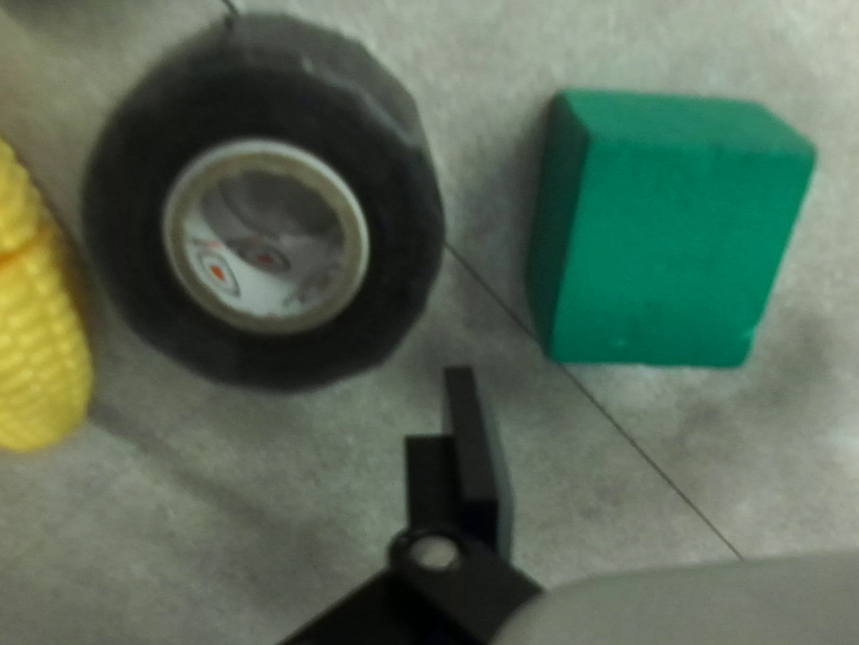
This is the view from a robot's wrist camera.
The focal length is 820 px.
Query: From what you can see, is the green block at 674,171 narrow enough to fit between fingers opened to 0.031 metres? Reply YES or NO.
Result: NO.
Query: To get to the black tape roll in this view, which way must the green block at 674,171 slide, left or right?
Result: Left.
